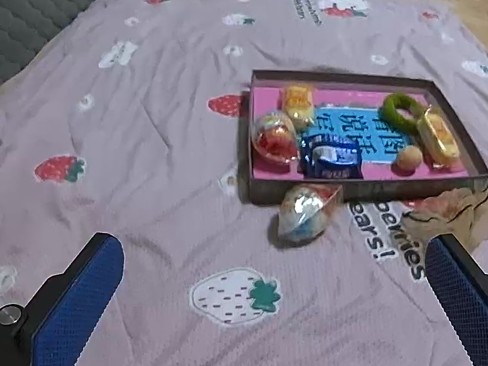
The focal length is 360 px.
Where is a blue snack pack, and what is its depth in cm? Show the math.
Location: (330, 156)
Opposite edges: (300, 156), (361, 156)
Apparent span = 361 − 300 = 61 px
Real span ≈ 7.3 cm
Distance = focal length × real span ÷ apparent span = 360 × 7.3 ÷ 61 = 43.1 cm
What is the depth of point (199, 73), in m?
0.580
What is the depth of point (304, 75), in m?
0.565
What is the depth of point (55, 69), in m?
0.546
